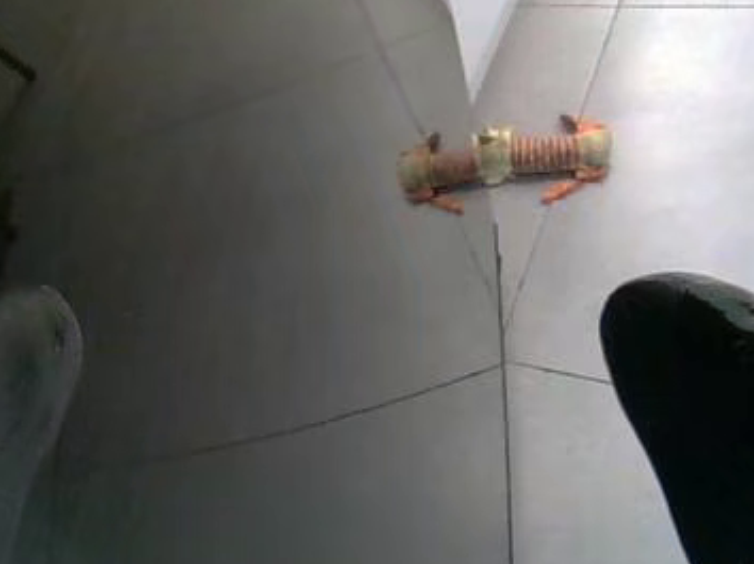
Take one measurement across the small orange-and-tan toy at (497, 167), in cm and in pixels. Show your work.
Actual size ≈ 25.6 cm
Edge pixels: (401, 182), (610, 151)
Size in the image = √((610 − 401)² + (182 − 151)²) = 211 px
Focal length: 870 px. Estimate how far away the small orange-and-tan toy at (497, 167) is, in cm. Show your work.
Distance = focal length × actual size / size in the image = 870 × 25.6 / 211 = 105.6 cm
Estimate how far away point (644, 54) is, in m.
1.137
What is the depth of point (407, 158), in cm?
113.4
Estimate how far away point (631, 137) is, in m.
1.050
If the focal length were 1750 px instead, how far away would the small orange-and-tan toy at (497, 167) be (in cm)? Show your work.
Distance = focal length × actual size / size in the image = 1750 × 25.6 / 211 = 212.3 cm
